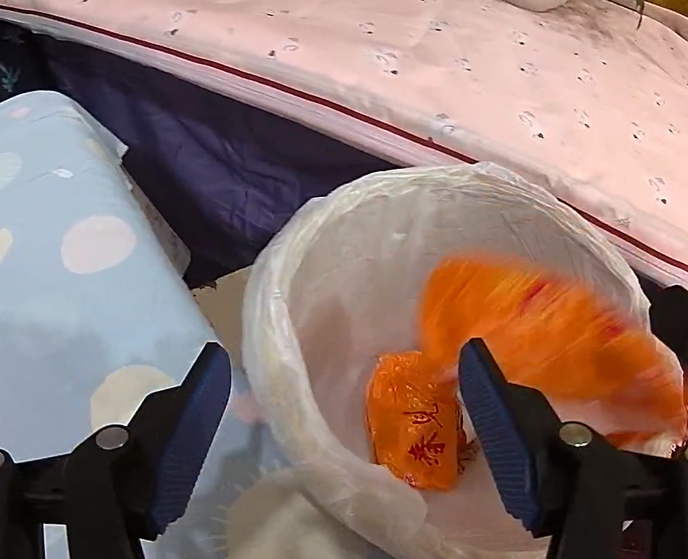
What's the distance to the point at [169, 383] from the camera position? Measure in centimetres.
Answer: I'd estimate 20.4 cm.
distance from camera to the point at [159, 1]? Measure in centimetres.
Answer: The depth is 35.0 cm.
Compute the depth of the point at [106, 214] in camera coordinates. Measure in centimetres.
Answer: Approximately 25.8 cm.
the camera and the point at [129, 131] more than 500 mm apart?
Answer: yes
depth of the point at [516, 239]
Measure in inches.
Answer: 12.5 in, roughly.
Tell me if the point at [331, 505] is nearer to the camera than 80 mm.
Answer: no
